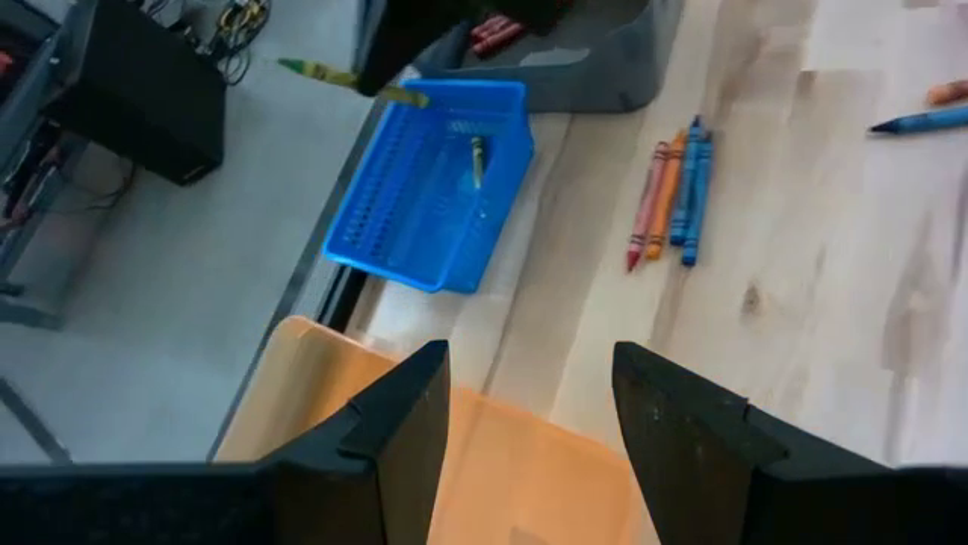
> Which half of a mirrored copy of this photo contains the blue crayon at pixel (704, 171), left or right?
left
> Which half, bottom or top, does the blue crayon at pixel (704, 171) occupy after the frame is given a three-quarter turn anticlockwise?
bottom
